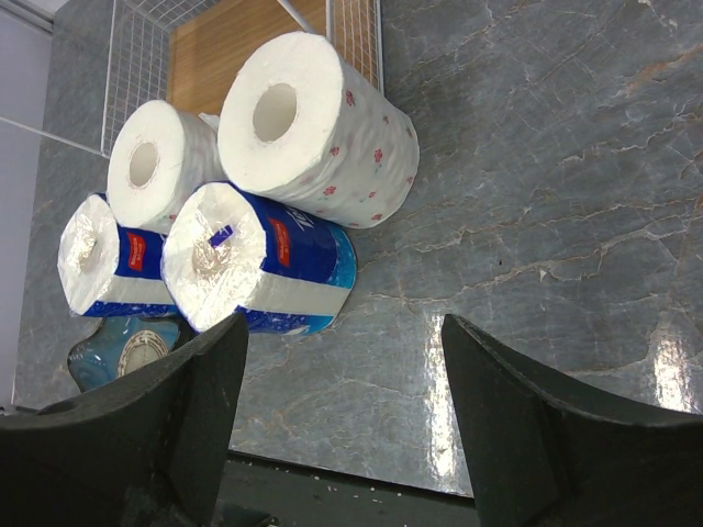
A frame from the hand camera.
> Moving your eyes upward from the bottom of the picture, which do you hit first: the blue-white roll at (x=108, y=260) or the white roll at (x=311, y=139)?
the blue-white roll
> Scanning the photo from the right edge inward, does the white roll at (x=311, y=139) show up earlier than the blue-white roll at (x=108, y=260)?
yes
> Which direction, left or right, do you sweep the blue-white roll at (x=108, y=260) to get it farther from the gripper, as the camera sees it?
left
